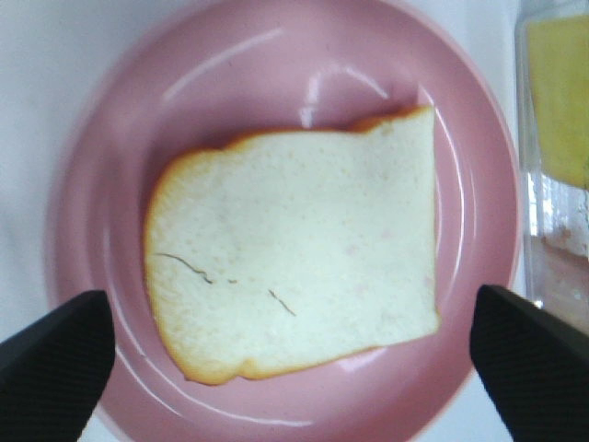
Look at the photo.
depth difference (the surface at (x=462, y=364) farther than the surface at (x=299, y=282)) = 45 millimeters
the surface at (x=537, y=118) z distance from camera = 243 millimeters
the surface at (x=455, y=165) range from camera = 226 millimeters
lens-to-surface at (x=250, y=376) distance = 188 millimeters
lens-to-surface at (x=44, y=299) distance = 182 millimeters
